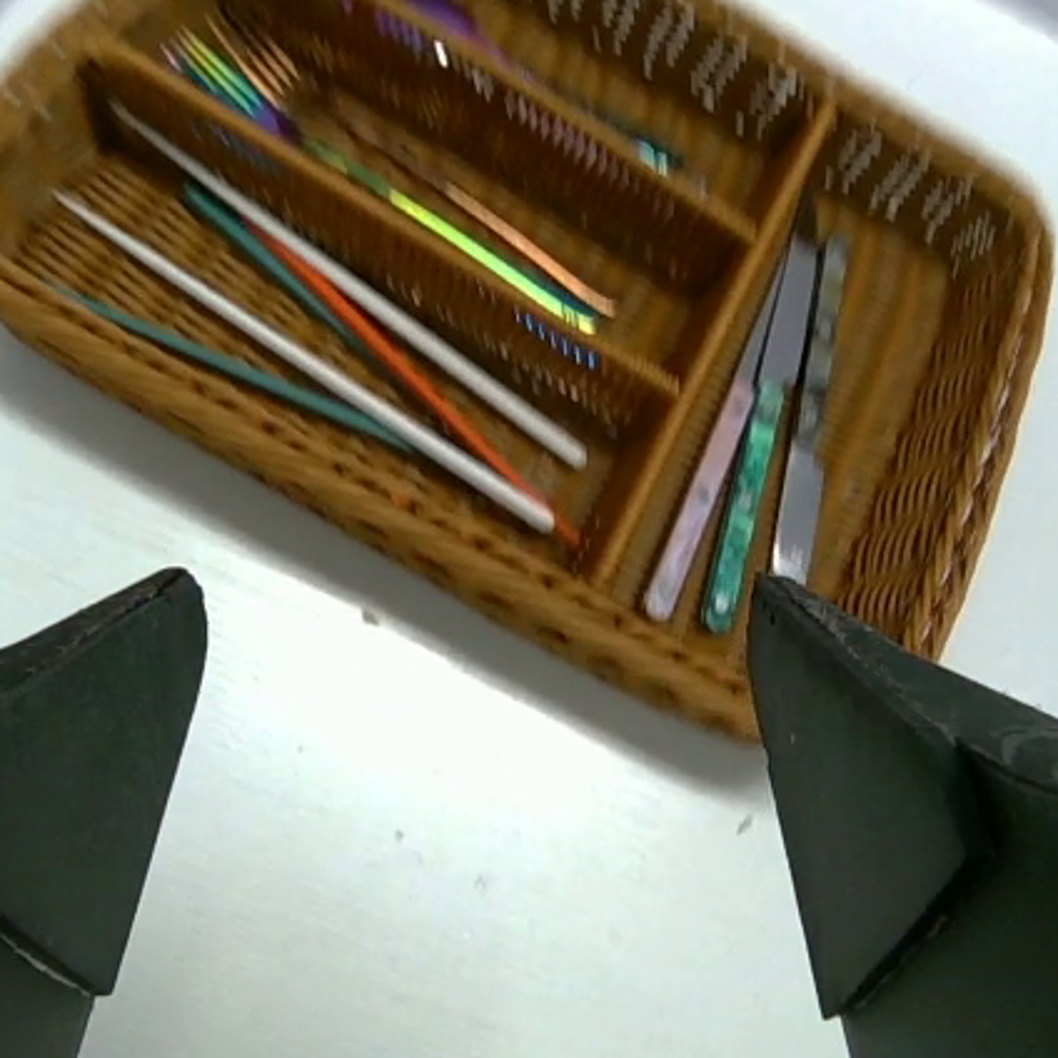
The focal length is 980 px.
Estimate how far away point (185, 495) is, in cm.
37.4
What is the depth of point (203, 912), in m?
0.332
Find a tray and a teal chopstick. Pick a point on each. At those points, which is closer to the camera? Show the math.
Tray: pixel (607, 36), depth ~ 46.8 cm
Teal chopstick: pixel (318, 405), depth ~ 38.0 cm
Depths: 38.0 < 46.8
Closer: teal chopstick
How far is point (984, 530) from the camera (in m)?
0.384
